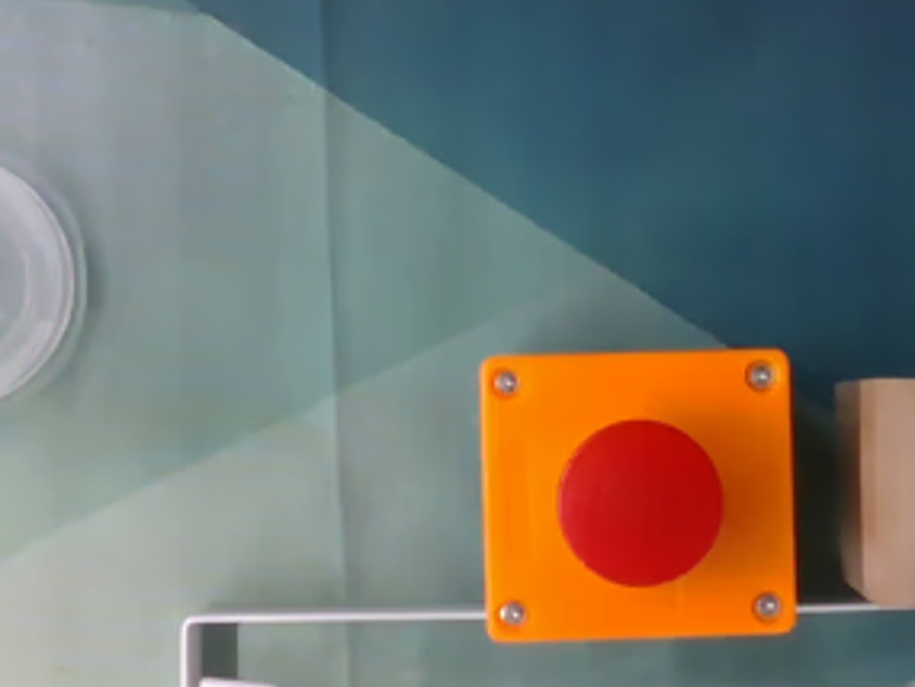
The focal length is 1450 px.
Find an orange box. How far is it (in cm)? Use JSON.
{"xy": [634, 441], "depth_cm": 34.3}
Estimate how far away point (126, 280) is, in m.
0.43
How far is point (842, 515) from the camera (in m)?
0.41
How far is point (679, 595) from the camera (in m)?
0.36
